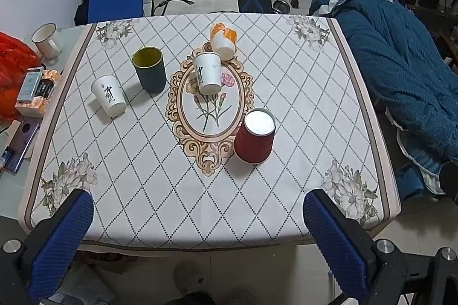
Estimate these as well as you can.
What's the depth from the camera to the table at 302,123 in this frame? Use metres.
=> 0.575
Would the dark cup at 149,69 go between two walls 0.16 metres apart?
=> Yep
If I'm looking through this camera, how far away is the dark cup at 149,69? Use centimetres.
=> 56.1
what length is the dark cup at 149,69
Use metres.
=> 0.118
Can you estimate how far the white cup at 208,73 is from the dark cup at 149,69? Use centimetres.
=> 13.5
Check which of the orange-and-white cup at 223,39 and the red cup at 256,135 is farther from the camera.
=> orange-and-white cup
